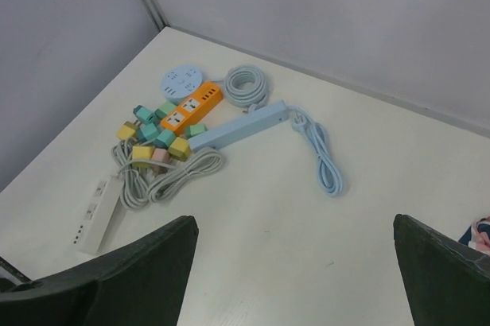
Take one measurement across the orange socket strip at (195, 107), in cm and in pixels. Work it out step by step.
Real size ≈ 15.1 cm
Opposite edges: (169, 130), (218, 87)
Size in the image = √((218 − 169)² + (130 − 87)²) = 65 px
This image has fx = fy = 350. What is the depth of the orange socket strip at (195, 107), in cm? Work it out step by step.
Distance = focal length × real size / size in the image = 350 × 15.1 / 65 = 81.3 cm
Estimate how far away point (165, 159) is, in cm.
74.5
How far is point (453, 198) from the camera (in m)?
0.66
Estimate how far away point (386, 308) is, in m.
0.58
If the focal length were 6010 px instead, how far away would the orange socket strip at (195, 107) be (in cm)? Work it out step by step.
Distance = focal length × real size / size in the image = 6010 × 15.1 / 65 = 1396.2 cm
